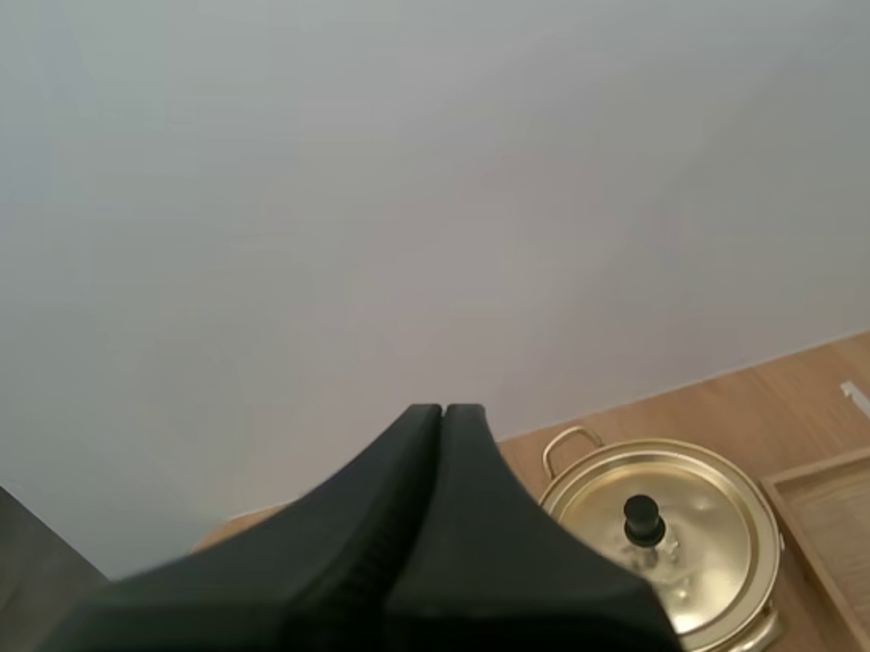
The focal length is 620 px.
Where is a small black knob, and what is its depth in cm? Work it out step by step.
Pixel: (646, 526)
Edge pixels: (634, 495), (650, 545)
Span in pixels = sqrt((650 - 634)**2 + (545 - 495)**2) = 52 px
True span ~ 3.4 cm
Distance = focal length * true span / span in pixels = 620 * 3.4 / 52 = 40.5 cm
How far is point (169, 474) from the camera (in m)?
0.598
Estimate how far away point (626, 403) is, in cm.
63.4
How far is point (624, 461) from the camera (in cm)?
48.4
